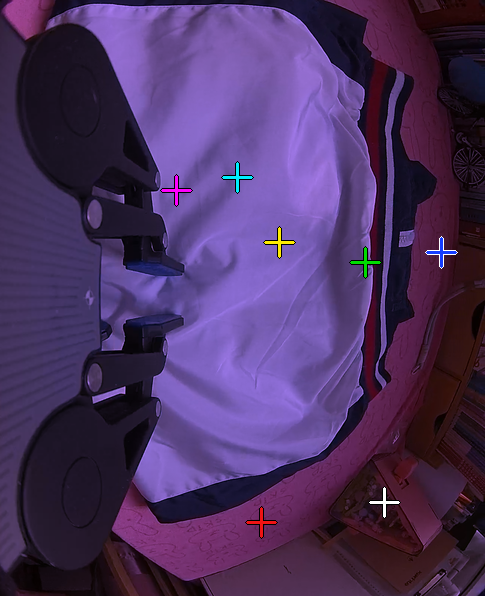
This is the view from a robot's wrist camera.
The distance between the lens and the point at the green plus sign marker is 185 millimeters.
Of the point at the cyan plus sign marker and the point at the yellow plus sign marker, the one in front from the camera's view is the point at the cyan plus sign marker.
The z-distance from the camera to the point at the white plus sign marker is 377 millimeters.
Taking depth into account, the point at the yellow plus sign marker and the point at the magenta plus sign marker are 68 millimeters apart.
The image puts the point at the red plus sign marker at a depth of 348 millimeters.
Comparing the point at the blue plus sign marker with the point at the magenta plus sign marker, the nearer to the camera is the point at the magenta plus sign marker.
